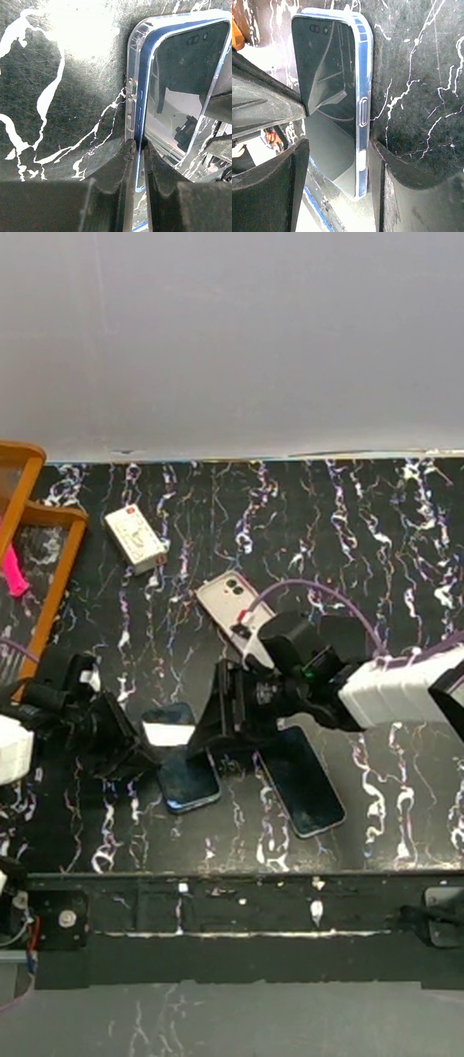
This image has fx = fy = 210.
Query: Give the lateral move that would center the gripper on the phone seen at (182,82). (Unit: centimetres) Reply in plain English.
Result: That's 2.8 cm to the right.
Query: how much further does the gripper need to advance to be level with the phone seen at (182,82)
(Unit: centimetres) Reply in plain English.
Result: The phone seen at (182,82) is 2.1 cm ahead.
